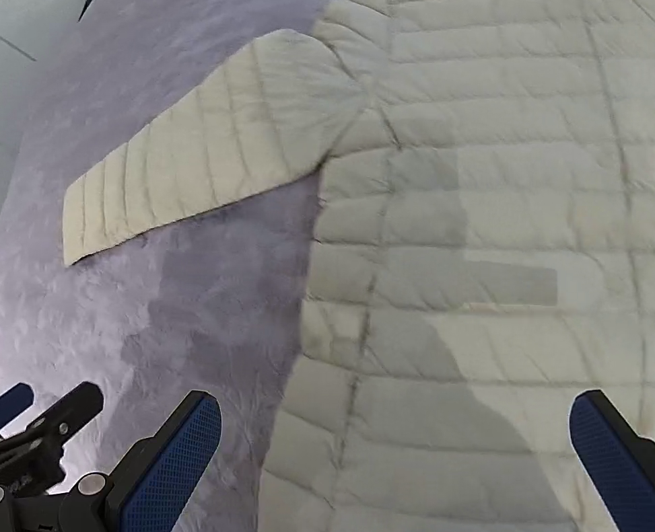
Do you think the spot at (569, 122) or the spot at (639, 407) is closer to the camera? the spot at (639, 407)
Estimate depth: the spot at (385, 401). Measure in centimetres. 23.3 cm
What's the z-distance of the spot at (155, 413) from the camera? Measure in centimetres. 33.0 cm
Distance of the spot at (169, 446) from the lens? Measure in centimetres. 9.0 cm
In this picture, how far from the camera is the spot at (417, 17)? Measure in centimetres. 31.4 cm
